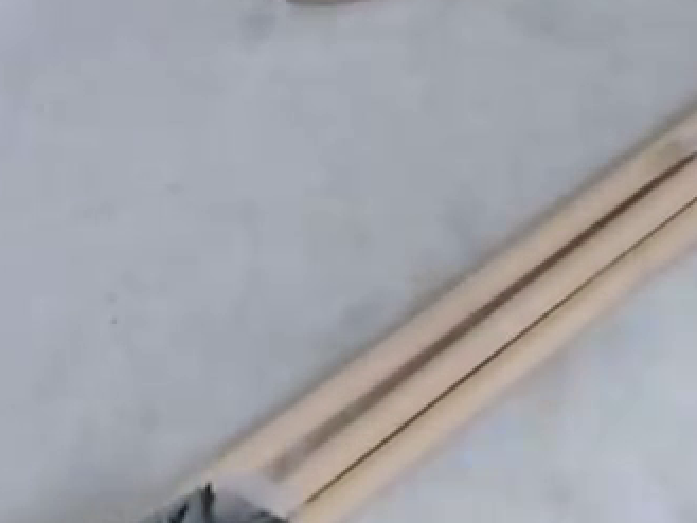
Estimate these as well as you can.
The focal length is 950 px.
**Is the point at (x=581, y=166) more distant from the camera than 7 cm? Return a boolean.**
True

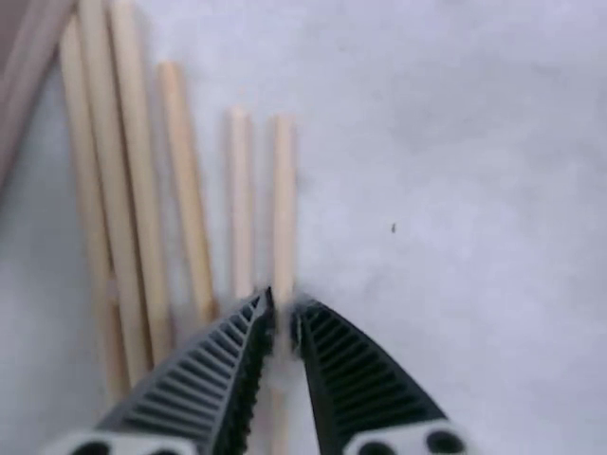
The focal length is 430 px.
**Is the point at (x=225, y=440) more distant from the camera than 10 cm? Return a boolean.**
False

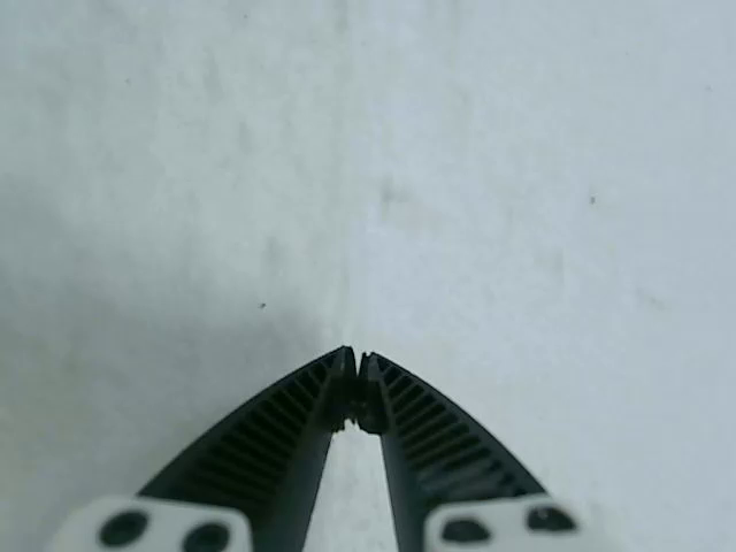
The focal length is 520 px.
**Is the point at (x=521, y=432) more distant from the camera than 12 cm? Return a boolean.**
True

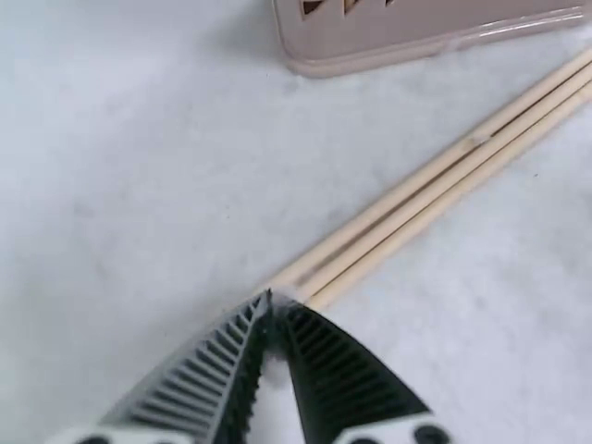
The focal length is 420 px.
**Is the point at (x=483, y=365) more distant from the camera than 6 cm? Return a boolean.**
True

